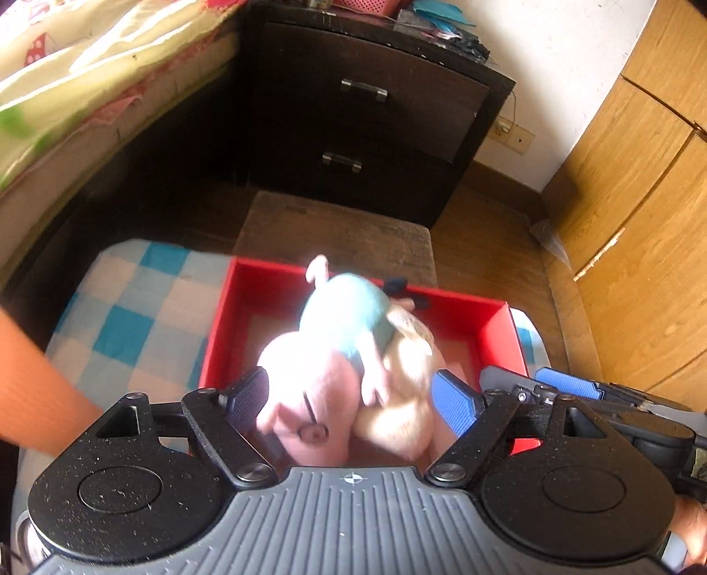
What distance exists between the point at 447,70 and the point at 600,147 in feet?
2.094

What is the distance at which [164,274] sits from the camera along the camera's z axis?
31.9 cm

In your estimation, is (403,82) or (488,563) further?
(403,82)

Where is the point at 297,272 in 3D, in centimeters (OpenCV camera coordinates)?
(-4.8, -2.4, 28.6)

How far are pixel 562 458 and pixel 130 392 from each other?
1.030 feet

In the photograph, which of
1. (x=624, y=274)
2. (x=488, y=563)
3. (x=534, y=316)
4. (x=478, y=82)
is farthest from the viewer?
(x=534, y=316)

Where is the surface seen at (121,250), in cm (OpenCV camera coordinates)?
(-27.2, -5.8, 31.7)

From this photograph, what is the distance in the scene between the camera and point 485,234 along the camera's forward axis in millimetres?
979

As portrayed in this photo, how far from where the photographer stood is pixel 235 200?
0.750 meters

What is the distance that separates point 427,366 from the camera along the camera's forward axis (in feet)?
0.817

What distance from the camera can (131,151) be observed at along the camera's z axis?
0.349 metres

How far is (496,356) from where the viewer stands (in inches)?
13.08

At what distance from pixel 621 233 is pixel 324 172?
2.557 feet

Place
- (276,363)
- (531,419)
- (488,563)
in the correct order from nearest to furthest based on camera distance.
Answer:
(488,563)
(531,419)
(276,363)

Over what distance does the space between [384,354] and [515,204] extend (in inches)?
44.60

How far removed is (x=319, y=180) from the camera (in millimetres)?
754

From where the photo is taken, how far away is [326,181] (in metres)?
0.751

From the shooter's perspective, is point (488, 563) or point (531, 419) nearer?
point (488, 563)

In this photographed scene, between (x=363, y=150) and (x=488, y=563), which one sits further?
(x=363, y=150)

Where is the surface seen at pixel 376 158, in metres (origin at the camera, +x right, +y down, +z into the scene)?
(0.052, -0.311, 0.682)

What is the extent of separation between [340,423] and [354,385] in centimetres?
2.9

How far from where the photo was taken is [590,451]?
2.26 inches

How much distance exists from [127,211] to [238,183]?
435mm
